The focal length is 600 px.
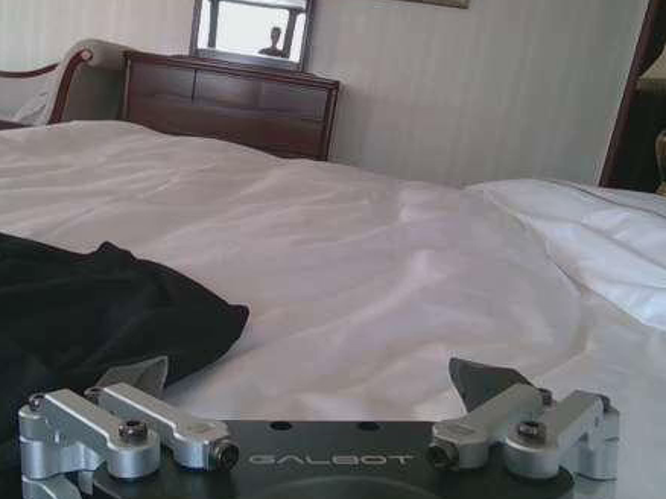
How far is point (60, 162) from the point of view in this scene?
3.338ft

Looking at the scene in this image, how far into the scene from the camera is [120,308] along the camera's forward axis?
0.453m

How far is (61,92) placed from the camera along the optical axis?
9.454ft

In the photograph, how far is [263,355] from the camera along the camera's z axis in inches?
17.51

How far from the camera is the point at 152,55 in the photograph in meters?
3.066

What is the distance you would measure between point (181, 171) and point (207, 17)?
8.992ft

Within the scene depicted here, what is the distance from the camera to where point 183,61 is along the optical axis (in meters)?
3.069

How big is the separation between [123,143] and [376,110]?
2394mm

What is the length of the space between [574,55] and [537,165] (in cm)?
63.9

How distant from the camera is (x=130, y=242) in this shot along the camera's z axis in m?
0.617

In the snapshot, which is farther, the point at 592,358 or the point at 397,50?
the point at 397,50

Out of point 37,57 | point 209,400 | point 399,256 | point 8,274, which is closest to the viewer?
point 209,400

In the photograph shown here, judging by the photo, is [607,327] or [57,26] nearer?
[607,327]

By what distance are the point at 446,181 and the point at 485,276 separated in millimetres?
2980

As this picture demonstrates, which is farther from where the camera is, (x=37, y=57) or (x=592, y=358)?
(x=37, y=57)

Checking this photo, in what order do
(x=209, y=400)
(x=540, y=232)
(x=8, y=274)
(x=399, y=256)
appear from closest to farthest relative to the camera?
1. (x=209, y=400)
2. (x=8, y=274)
3. (x=399, y=256)
4. (x=540, y=232)

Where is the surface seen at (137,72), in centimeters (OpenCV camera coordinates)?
(-104.7, -95.1, 309.3)

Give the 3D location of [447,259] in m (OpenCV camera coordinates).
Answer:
(0.141, 0.012, 0.754)

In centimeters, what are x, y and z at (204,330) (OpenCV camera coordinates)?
(-9.5, 6.0, 43.5)

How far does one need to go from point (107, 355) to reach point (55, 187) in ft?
1.640

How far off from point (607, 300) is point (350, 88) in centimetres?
295.3

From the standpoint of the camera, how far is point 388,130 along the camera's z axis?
11.778 ft

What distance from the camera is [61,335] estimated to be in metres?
0.401
